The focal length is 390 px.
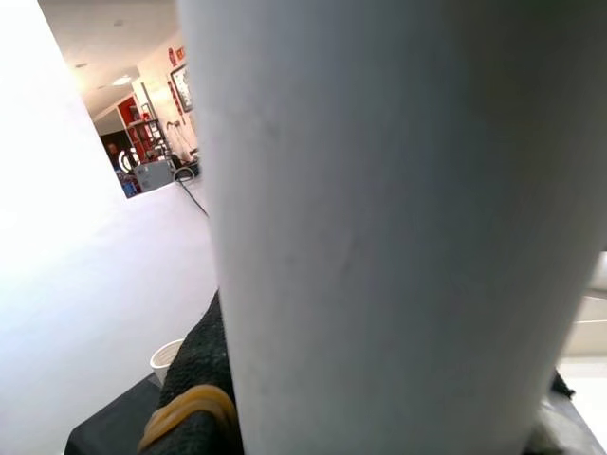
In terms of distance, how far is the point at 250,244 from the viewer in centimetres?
5.6

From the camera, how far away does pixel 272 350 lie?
6.0cm

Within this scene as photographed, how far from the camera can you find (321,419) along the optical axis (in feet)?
0.204

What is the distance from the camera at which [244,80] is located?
49mm

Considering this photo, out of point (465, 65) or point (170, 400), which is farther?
point (170, 400)

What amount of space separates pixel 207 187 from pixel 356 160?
2.8 centimetres

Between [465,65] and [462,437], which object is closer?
[465,65]

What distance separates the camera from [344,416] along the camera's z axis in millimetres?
61

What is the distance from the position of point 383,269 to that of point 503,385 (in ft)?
0.096

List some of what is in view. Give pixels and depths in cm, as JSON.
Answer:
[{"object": "leg", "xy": [398, 217], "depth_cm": 4.8}]

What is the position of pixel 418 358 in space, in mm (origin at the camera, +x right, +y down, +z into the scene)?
(17, 20, 56)

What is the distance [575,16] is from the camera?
4.1 cm

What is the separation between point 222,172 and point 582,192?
49 millimetres

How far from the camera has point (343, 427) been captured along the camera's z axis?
0.202ft

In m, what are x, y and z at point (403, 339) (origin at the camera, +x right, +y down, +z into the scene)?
(0.014, 0.017, 0.055)

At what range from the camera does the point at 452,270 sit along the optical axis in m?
0.051

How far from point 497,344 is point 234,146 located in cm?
4.7
